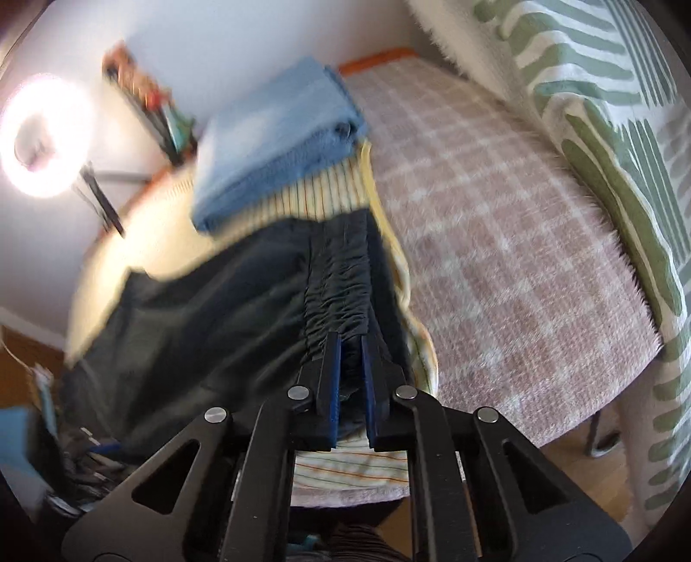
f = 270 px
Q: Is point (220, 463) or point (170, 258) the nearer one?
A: point (220, 463)
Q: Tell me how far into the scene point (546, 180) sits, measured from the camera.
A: 0.203 m
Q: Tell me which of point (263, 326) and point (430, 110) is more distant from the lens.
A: point (430, 110)
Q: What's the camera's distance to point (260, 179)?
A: 0.280 m
